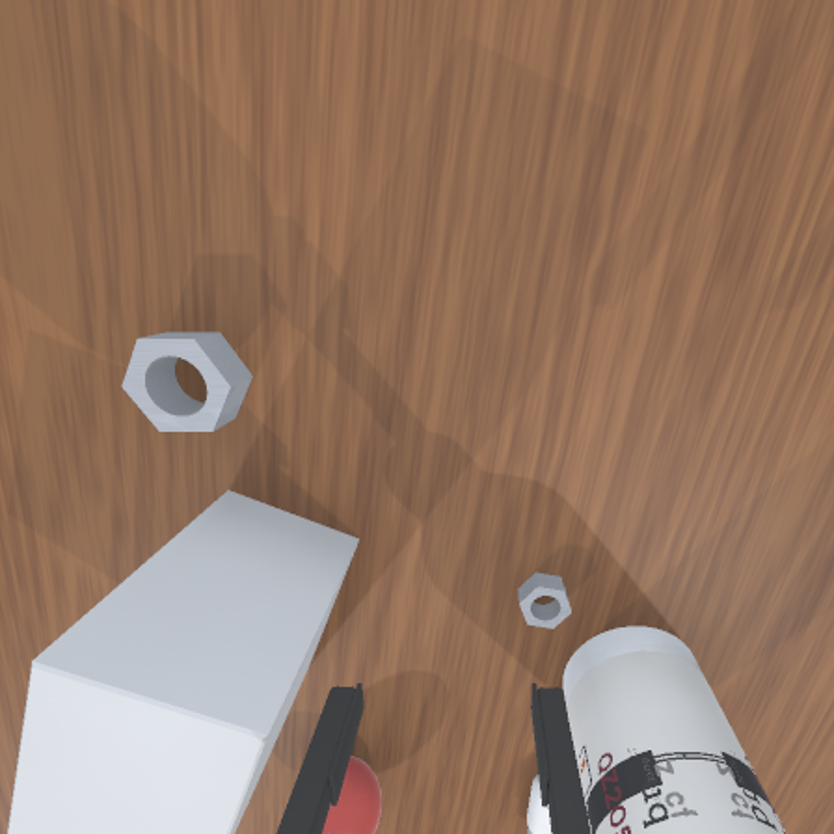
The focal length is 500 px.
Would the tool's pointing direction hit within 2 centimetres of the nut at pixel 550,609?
no
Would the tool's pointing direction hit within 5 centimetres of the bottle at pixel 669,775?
no
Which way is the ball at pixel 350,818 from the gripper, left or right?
left
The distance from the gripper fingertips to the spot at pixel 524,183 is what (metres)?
0.158 metres
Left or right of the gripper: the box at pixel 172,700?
left
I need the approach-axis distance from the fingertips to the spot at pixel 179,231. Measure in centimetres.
6.6 centimetres
